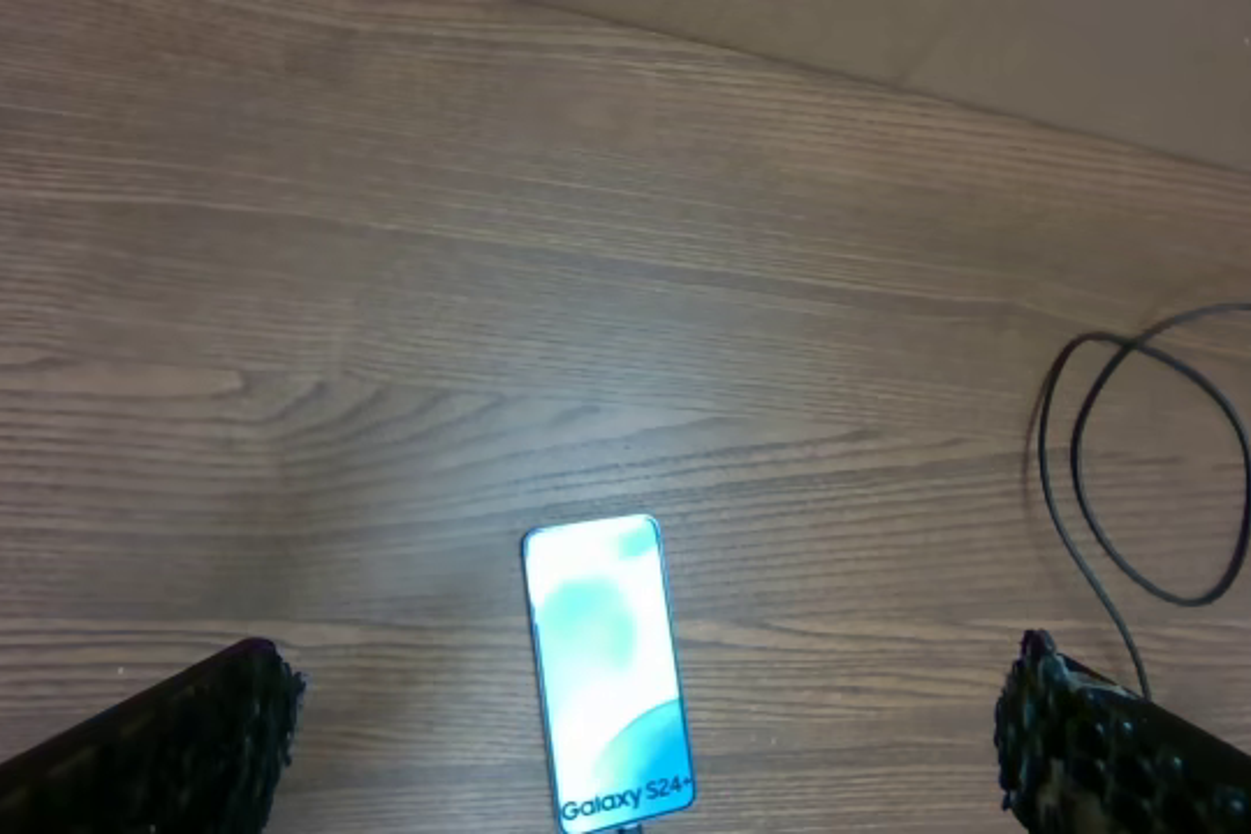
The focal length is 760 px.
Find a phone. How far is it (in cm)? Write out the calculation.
Location: (622, 772)
Edges: (539, 683), (675, 664)
Apparent size = √((675 - 539)² + (683 - 664)²) = 137 px
True size ≈ 7.4 cm
Distance from the camera = focal length · true size / apparent size = 760 · 7.4 / 137 = 41.1 cm
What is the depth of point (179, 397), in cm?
37.4
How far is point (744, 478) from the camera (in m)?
0.456
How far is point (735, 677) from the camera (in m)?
0.431
